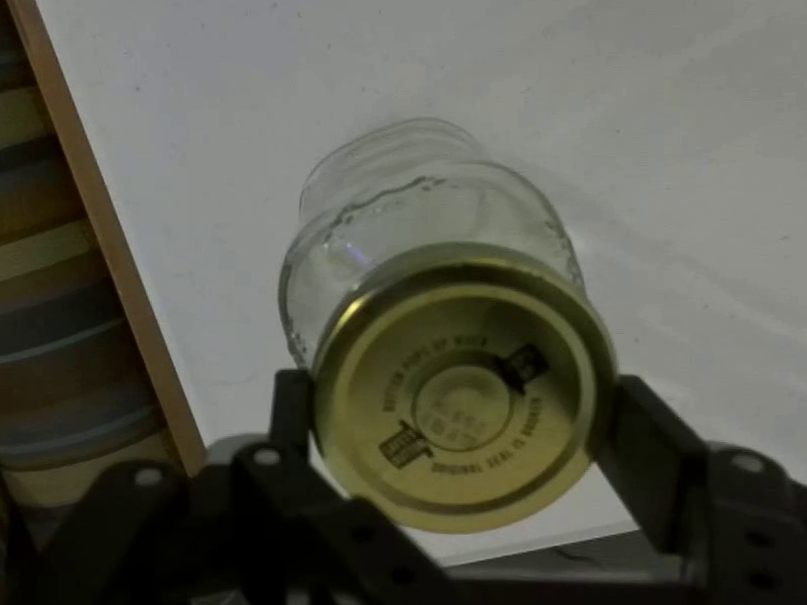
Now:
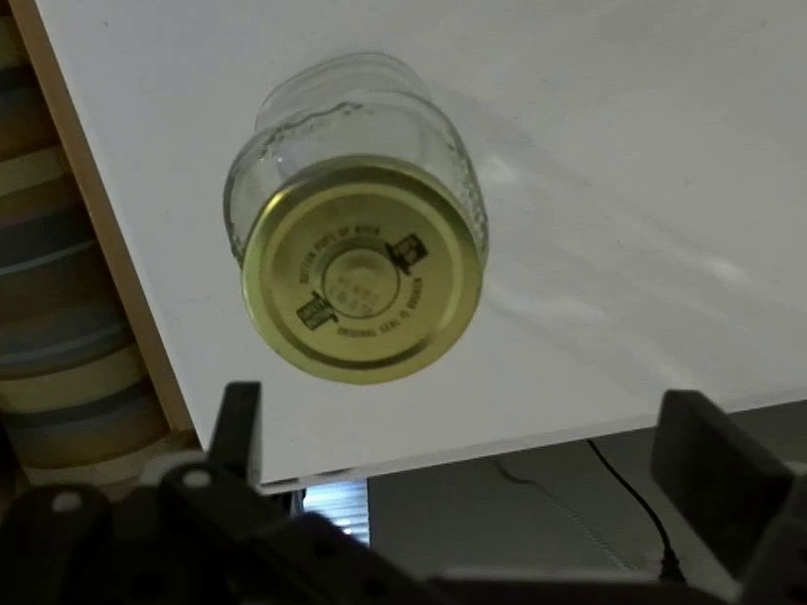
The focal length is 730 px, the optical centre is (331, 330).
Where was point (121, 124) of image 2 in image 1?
[155, 196]
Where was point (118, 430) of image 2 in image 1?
hidden
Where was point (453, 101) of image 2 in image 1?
[518, 160]
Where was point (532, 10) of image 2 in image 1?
[604, 58]
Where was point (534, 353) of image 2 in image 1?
hidden
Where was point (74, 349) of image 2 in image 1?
[101, 437]
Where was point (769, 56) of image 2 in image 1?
out of view
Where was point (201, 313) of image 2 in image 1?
[241, 397]
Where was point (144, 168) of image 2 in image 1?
[179, 242]
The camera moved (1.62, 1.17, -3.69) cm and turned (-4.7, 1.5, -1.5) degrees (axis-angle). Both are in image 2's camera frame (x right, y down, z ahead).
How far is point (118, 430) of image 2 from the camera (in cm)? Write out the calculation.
Match in image 1: hidden, so can't triangulate
Depth by eye ≈ 48.2 cm
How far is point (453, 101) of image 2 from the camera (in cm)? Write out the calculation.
Match in image 1: (518, 160)
Lens distortion: small
With the camera's turn undone = (518, 160) rotated by (4.7, -1.5, 1.5) degrees = (507, 102)
Disparity in x = 507 − 453 = 54 px
Pixels from centre = 507 − 331 = 176 px
Depth = (focal length × move right − pixels from centre × move ahead) ÷ disparity = (730 × 1.62 − 176 × (-3.69)) ÷ 54 = (1182.6 − (-649.44)) ÷ 54 = 1832.04 ÷ 54 = 33.9 cm
